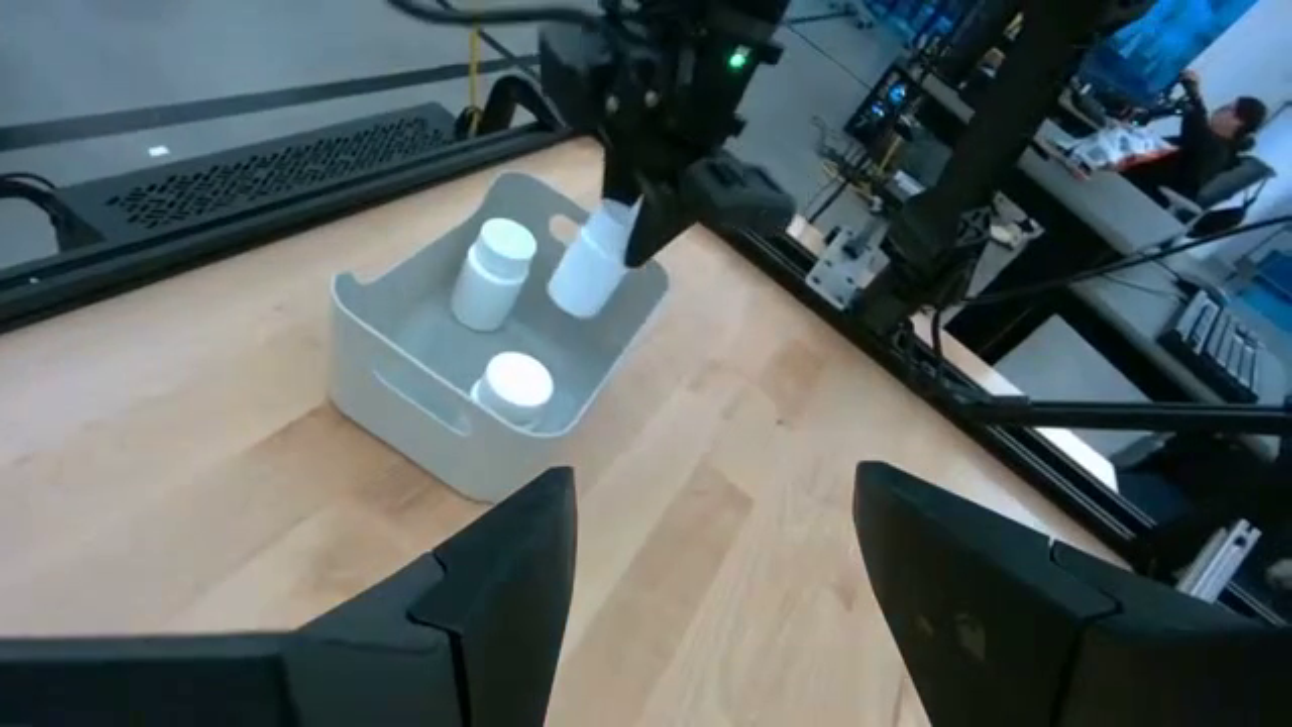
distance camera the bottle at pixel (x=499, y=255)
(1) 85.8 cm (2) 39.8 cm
(2) 39.8 cm
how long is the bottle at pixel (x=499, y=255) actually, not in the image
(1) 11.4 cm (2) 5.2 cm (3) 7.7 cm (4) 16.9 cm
(3) 7.7 cm
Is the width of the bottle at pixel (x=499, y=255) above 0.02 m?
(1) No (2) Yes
(2) Yes
